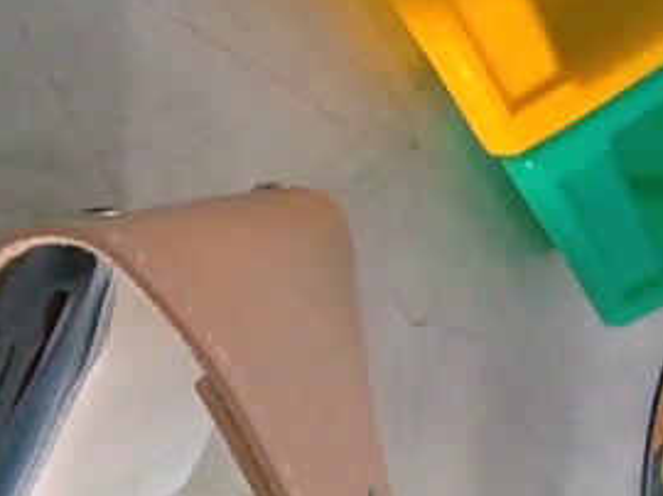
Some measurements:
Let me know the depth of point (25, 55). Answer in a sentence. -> Looking through the camera, point (25, 55) is about 18 cm away.
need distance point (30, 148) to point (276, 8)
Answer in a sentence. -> Point (276, 8) lies at a distance from point (30, 148) of about 8 cm.
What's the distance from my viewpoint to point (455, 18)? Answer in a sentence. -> Relative to the camera, point (455, 18) sits at a depth of 23 cm.
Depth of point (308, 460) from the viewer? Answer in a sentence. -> The distance between the camera and point (308, 460) comes out to 10 cm.
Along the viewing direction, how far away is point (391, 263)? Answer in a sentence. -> Relative to the camera, point (391, 263) sits at a depth of 28 cm.
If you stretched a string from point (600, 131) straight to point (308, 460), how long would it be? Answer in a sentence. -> The distance separating point (600, 131) and point (308, 460) is roughly 20 cm.
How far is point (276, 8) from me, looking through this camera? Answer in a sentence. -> Point (276, 8) is at a depth of 23 cm.
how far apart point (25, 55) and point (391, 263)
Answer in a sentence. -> From point (25, 55) to point (391, 263) it is 13 cm.
